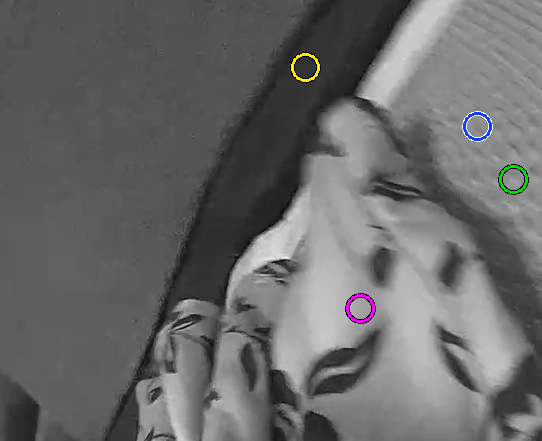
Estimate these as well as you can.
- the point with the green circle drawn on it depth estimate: 20.0 cm
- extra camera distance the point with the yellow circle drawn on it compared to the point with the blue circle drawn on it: 18.5 cm
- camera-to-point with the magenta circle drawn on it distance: 18.3 cm
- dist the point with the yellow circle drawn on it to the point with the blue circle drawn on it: 21.4 cm
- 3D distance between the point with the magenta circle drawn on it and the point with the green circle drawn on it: 9.4 cm
